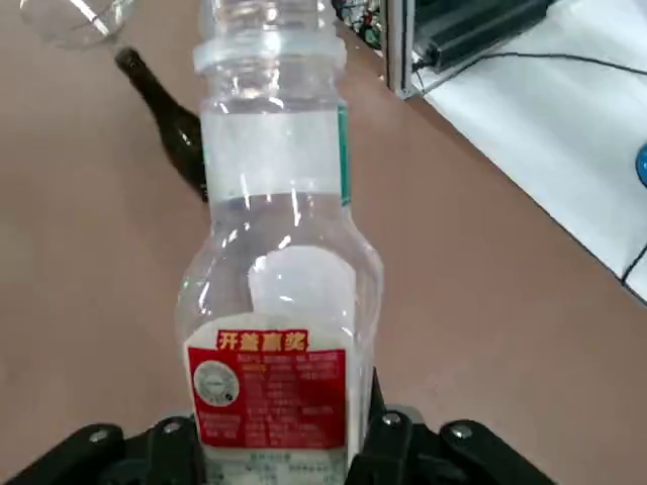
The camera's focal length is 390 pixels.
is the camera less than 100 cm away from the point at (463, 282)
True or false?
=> True.
